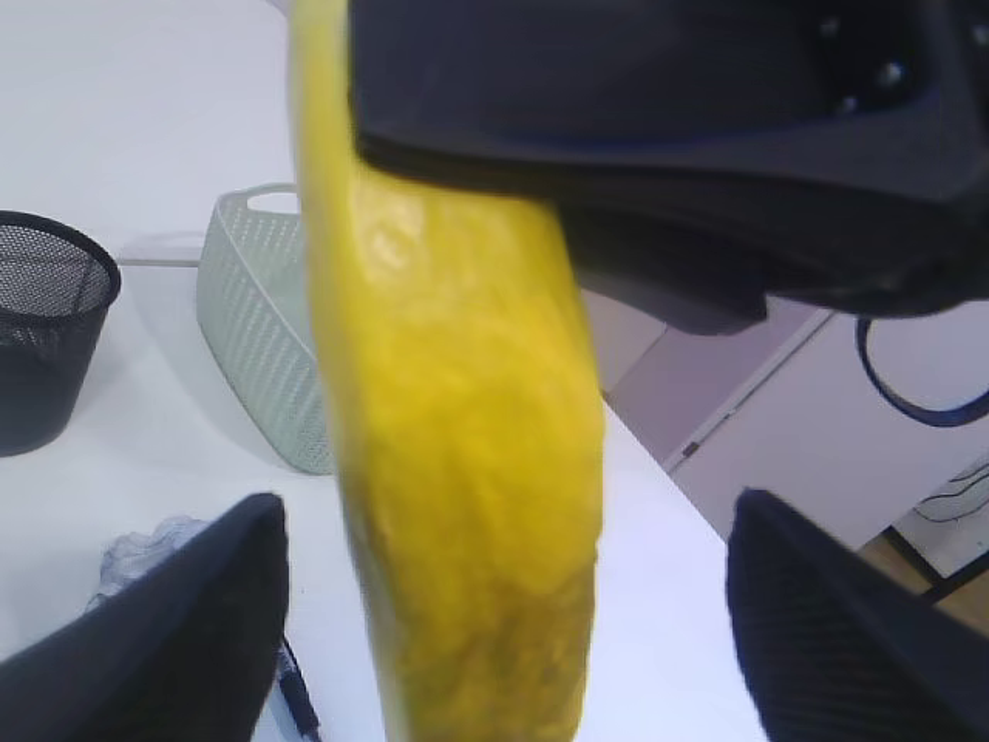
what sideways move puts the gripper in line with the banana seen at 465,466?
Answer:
Left: 0.2 inches
